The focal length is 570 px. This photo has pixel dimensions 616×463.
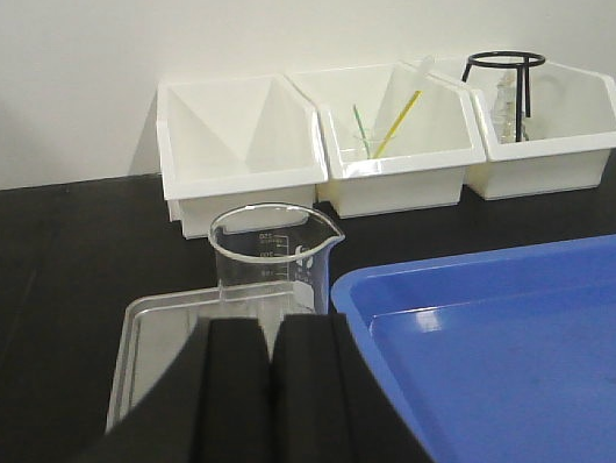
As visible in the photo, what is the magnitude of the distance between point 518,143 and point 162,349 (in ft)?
1.29

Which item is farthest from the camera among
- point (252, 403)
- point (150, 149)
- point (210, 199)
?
point (150, 149)

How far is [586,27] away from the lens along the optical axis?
2.578 ft

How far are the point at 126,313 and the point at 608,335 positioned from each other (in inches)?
13.38

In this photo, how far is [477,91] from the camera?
1.916 feet

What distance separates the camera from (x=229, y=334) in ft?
0.35

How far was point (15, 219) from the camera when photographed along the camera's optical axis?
612 millimetres

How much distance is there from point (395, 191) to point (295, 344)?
0.49 meters

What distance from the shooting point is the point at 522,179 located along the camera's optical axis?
607mm

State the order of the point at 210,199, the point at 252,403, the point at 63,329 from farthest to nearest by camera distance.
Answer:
the point at 210,199
the point at 63,329
the point at 252,403

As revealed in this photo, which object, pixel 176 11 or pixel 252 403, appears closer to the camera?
pixel 252 403

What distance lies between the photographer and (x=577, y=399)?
0.35m

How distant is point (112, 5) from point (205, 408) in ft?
2.15

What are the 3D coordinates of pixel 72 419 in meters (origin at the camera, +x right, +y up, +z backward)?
(-0.143, -0.114, -0.345)

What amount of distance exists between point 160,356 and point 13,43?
1.469 feet

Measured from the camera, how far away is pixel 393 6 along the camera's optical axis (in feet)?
2.34

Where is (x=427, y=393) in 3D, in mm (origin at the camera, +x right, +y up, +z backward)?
(72, -99, -360)

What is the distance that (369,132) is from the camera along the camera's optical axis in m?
0.76

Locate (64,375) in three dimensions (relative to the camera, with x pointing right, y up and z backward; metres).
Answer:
(-0.164, -0.097, -0.381)

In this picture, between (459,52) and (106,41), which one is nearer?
(106,41)

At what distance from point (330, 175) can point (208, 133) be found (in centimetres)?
23.5

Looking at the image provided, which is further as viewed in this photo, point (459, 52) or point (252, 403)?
point (459, 52)

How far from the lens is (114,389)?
357 millimetres
